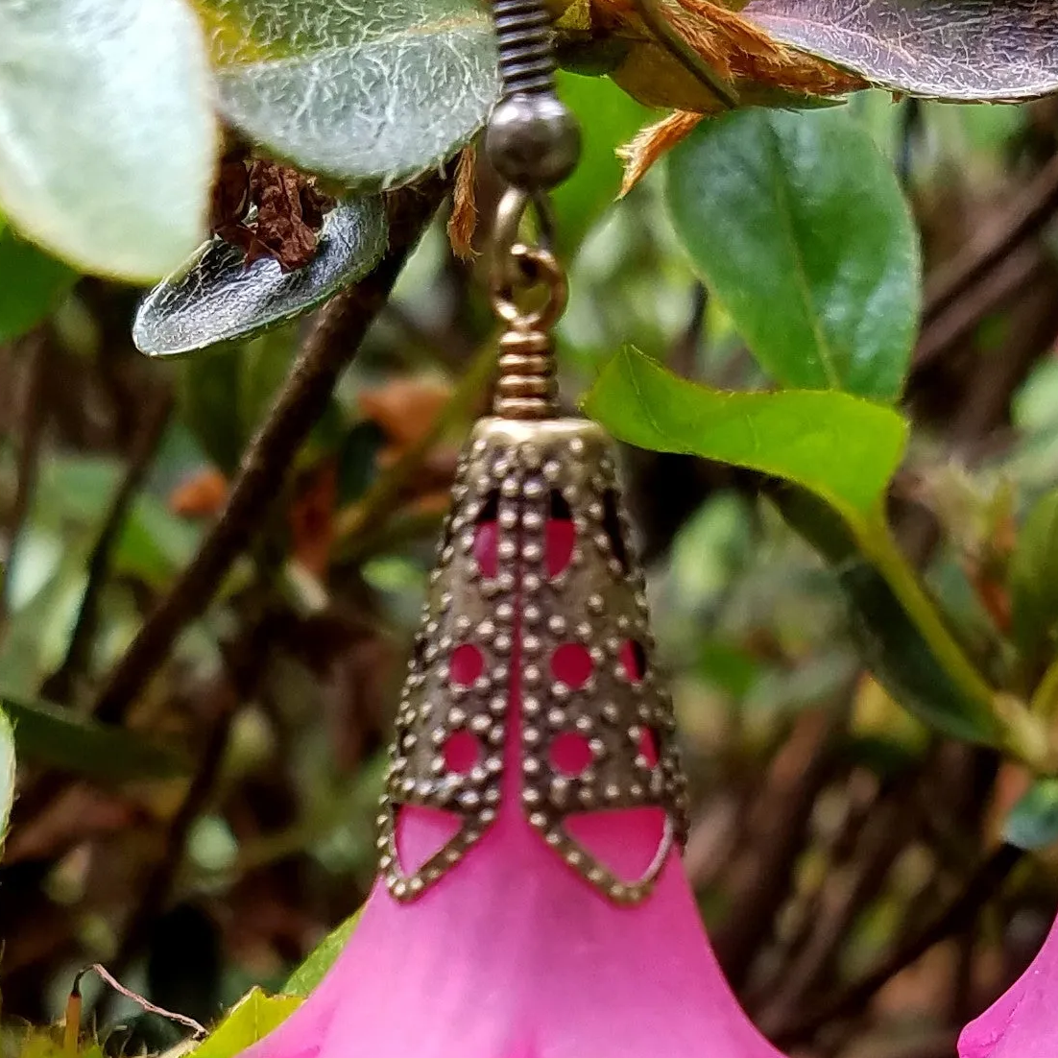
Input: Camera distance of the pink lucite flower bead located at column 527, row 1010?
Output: 9.6 cm
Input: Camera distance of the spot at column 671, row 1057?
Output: 9.6 cm
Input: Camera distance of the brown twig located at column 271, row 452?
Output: 11.7 cm
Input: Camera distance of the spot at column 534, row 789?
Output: 9.7 cm
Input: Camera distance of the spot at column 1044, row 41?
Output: 10.6 cm
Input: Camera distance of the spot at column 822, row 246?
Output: 12.6 cm
